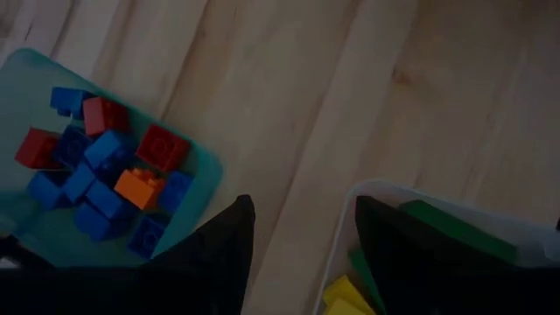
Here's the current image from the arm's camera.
Would moving the gripper leftward in the image take it from the orange square brick at [138, 186] toward the green block at [436, 218]?
1: no
2: yes
=> 1
After a horizontal flip of the picture, which one should I tell a viewer is the rightmost, the orange square brick at [138, 186] or the green block at [436, 218]?
1: the orange square brick
2: the green block
=> 1
To drag the teal plastic bin at [47, 233] away from the centre of the photo, which way should it be pulled, right or left?
1: left
2: right
=> 1
